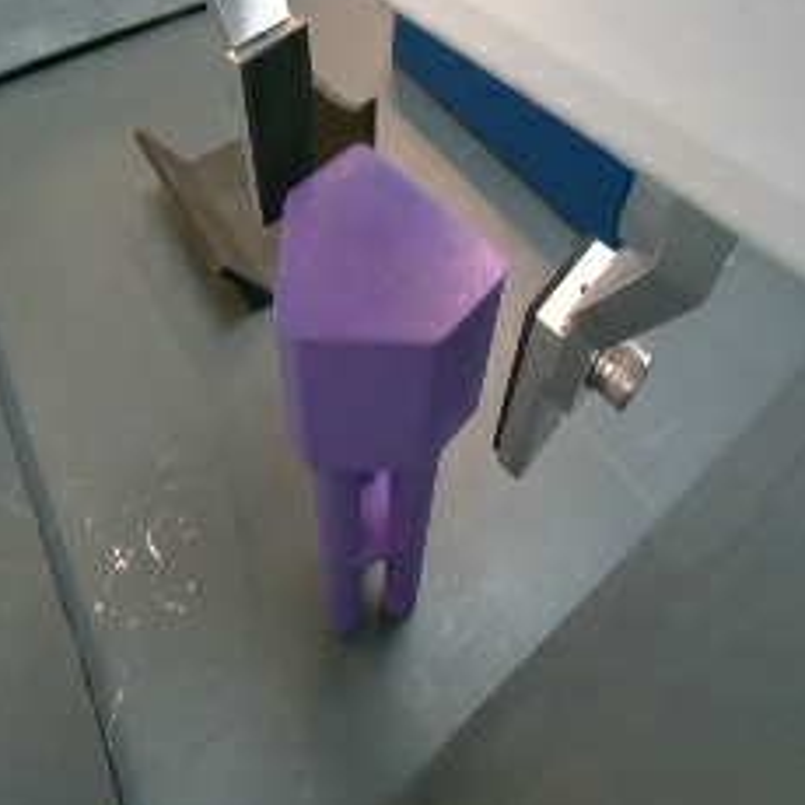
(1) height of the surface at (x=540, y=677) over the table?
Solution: 0.7 in
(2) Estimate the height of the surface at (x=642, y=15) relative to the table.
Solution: 8.2 in
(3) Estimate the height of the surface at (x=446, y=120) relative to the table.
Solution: 0.0 in
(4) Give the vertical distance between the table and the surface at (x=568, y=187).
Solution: 0.7 in
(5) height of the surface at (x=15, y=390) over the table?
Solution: 0.0 in
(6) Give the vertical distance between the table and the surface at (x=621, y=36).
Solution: 8.1 in
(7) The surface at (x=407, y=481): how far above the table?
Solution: 3.4 in
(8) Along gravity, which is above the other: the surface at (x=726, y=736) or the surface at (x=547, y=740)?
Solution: the surface at (x=726, y=736)
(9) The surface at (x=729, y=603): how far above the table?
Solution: 2.0 in
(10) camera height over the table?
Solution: 9.4 in
